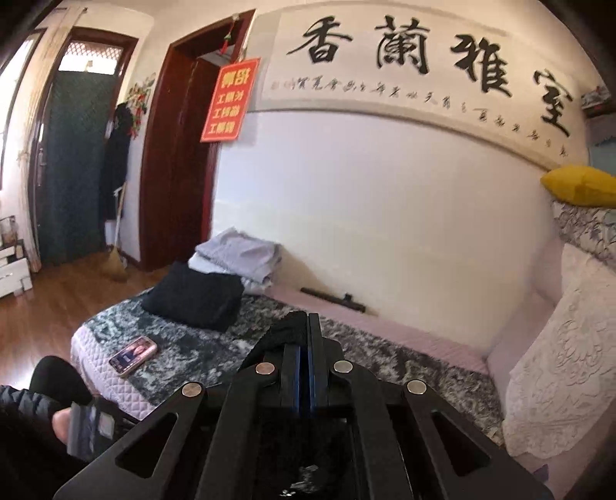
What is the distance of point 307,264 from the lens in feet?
3.676

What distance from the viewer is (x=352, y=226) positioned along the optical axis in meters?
0.986

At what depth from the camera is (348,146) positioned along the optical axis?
893 millimetres

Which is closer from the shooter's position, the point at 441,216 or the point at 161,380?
the point at 161,380

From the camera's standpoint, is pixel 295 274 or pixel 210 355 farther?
pixel 295 274

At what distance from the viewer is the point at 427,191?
0.823m

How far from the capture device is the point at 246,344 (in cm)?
74.9

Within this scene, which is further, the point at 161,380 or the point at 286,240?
the point at 286,240

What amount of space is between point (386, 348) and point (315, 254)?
519mm

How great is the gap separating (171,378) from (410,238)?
98.3 centimetres

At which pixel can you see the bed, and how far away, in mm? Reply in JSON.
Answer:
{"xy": [404, 362], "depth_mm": 778}

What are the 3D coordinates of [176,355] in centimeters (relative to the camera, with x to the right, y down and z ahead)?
(-40.5, 29.3, 63.2)

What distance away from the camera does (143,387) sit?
1.592 ft

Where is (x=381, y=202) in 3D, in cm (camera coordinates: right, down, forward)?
(31.1, -24.2, 90.9)

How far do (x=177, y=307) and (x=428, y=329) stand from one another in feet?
3.480

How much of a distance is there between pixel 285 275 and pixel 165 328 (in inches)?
24.89

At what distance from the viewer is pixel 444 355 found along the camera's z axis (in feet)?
2.730

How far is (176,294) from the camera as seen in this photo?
830 mm
